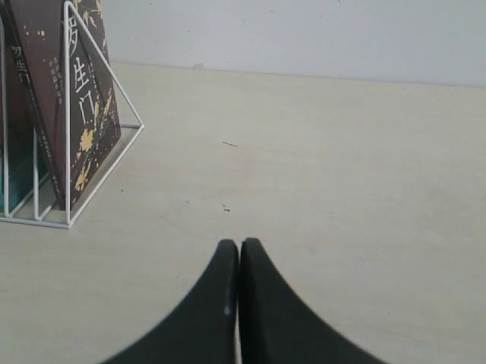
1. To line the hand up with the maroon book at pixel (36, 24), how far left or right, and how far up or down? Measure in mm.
Left: 157 mm, up: 73 mm.
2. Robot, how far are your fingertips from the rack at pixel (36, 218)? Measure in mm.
325 mm.
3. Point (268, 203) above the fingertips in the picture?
Yes.
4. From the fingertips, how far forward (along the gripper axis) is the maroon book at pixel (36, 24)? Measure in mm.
214 mm.
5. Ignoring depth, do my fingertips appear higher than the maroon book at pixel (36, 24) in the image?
No.
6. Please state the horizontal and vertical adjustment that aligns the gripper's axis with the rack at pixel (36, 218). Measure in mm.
Left: 200 mm, down: 107 mm.
